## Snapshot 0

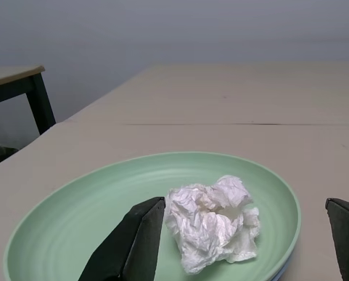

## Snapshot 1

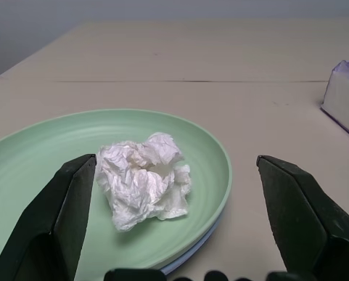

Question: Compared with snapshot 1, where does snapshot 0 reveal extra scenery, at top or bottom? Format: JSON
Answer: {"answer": "top"}

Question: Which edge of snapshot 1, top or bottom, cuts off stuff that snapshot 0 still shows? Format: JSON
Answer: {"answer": "top"}

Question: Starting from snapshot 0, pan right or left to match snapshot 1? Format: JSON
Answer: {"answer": "right"}

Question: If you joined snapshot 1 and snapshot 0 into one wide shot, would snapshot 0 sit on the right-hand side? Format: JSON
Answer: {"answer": "no"}

